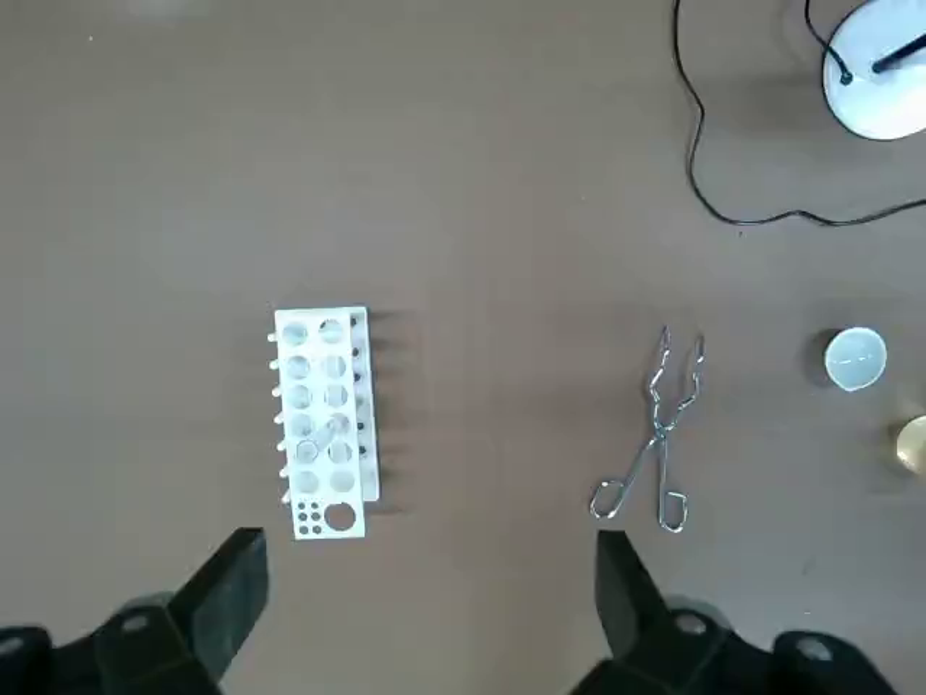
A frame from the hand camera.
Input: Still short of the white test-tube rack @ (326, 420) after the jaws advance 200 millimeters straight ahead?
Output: yep
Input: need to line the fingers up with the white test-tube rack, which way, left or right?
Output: My answer: left.
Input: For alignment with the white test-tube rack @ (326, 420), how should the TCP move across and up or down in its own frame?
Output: It's 131 millimeters to the left and 59 millimeters down.
